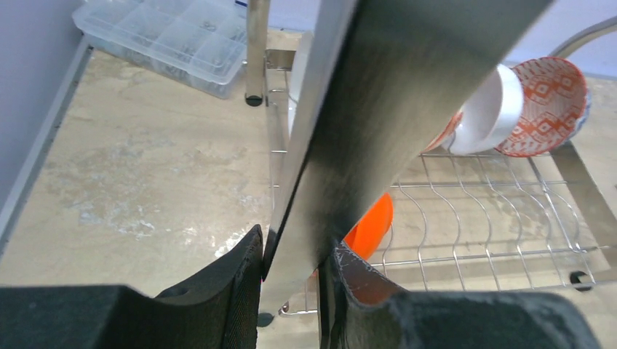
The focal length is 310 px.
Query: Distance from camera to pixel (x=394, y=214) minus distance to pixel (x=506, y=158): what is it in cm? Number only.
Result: -7.5
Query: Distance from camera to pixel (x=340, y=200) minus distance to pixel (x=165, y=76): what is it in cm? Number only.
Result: -32.5
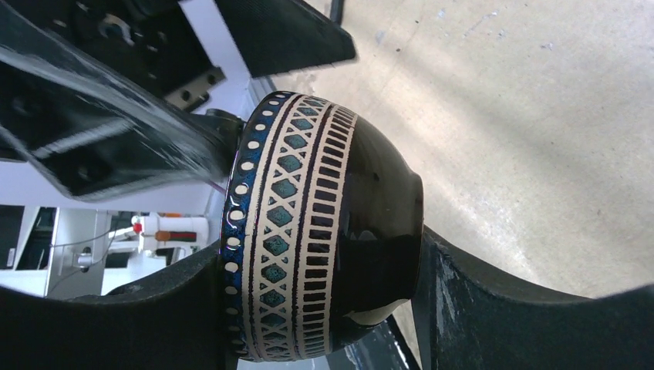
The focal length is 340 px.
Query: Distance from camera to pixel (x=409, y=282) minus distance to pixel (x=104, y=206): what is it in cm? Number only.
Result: -86.0
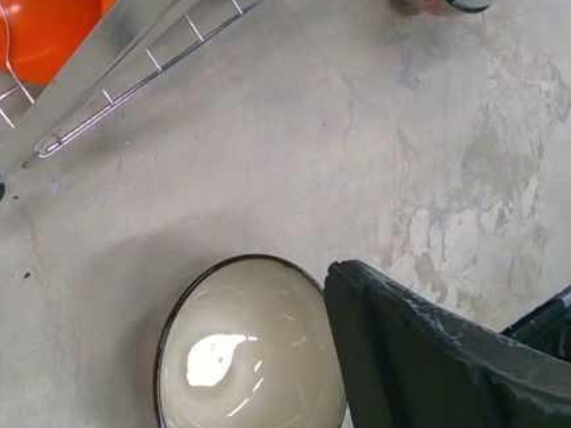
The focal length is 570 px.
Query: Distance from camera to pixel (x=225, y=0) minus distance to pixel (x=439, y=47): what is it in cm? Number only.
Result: -15.3
